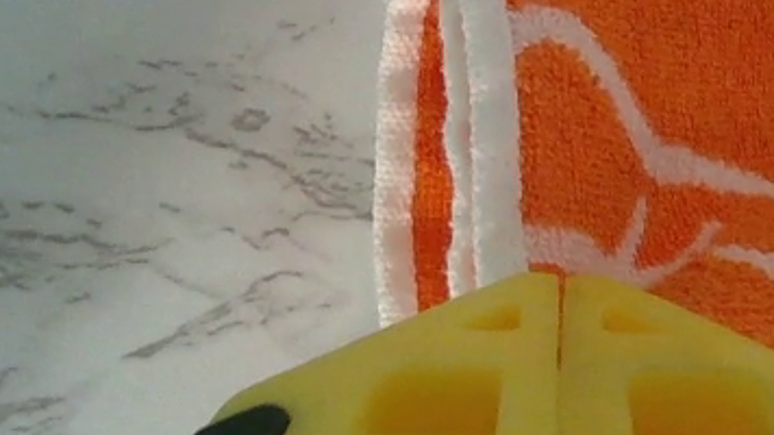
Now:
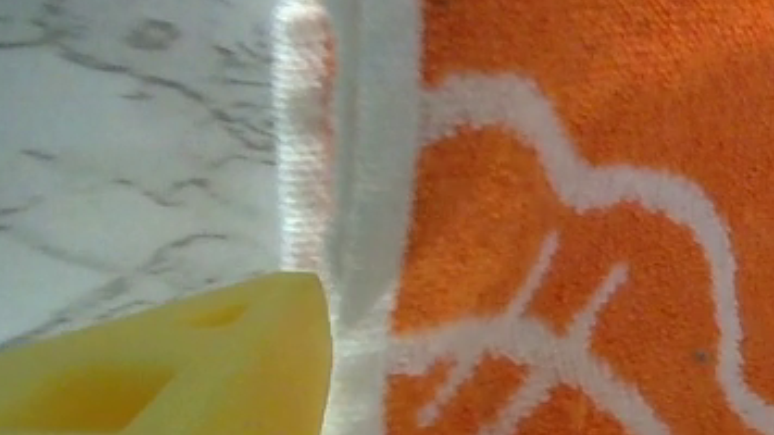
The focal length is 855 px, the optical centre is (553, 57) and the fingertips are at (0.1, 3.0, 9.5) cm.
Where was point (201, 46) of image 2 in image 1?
[284, 128]
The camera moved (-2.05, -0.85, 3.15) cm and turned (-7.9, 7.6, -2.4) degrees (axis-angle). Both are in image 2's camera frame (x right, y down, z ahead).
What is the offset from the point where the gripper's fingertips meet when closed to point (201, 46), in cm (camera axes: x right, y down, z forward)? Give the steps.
In image 1: (284, 128)
Lens distortion: small
Corrected for the turn = (284, 128) rotated by (7.9, -7.6, 2.4) degrees = (153, -4)
Disparity in y = -4 - 46 = -50 px
Pixels from centre = -4 - 57 = -61 px
Depth = (focal length * move down - pixels from centre * move ahead) / disparity = (855 * (-0.85) - (-61) * 3.15) / (-50) = (-726.75 - (-192.15)) / (-50) = -534.6 / (-50) = 10.7 cm
Right of the camera = (x - centre x) * depth / focal length = (201 - 553) * 10.7 / 855 = -4.4 cm
Down from the camera = (y - centre y) * depth / focal length = (46 - 57) * 10.7 / 855 = -0.1 cm
From the fingertips = (right, down, depth) - fingertips = (-4.4, -0.1, 10.7) - (0.1, 3.0, 9.5) = (-4.5, -3.1, 1.2) cm
Between the fingers? no
